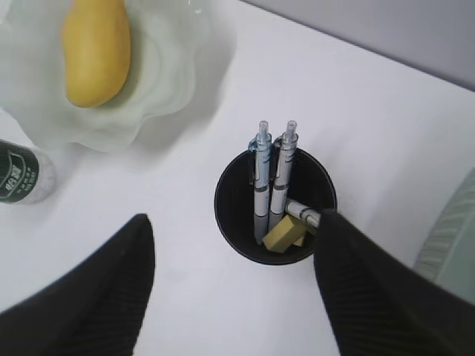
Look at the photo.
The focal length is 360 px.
<question>Are my finger tips less than 20 cm off from the pen holder at (236, 196)?
Options: Yes | No</question>
<answer>Yes</answer>
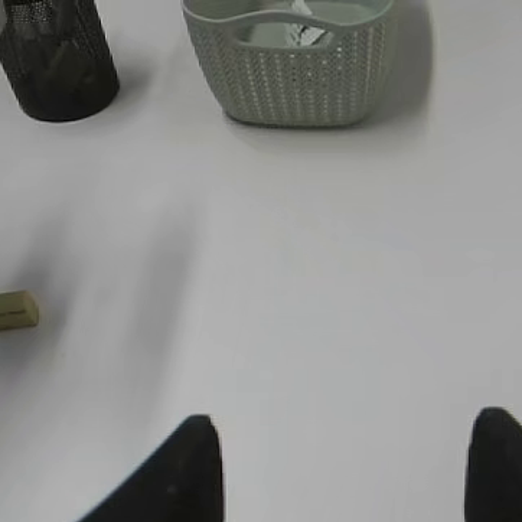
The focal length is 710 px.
<question>Are my finger tips less than 17 cm off from the eraser?
Options: Yes | No</question>
<answer>No</answer>
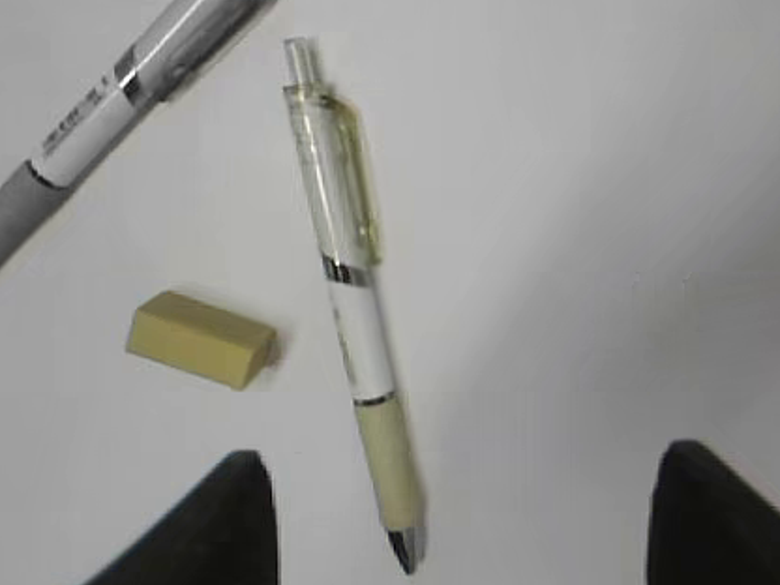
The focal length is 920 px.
<question>Are my finger tips less than 20 cm off from the grey pen at (105, 109)?
Options: Yes | No</question>
<answer>Yes</answer>
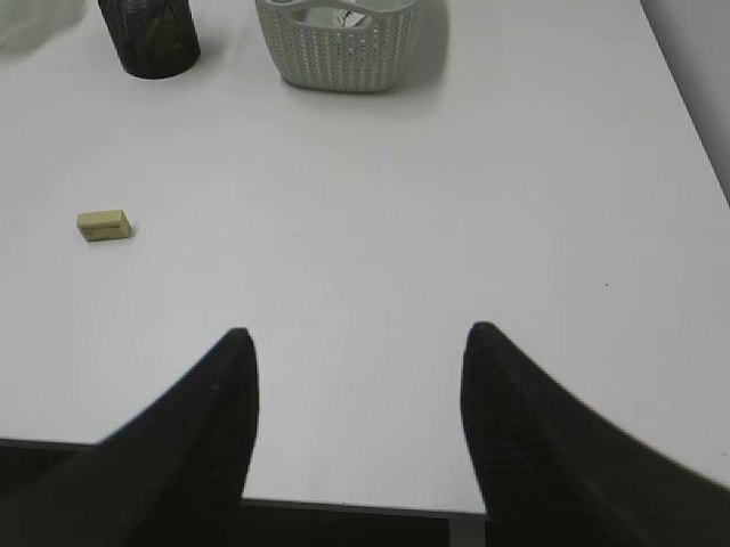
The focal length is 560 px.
<question>Are my finger tips less than 20 cm off from the eraser?
Options: Yes | No</question>
<answer>No</answer>
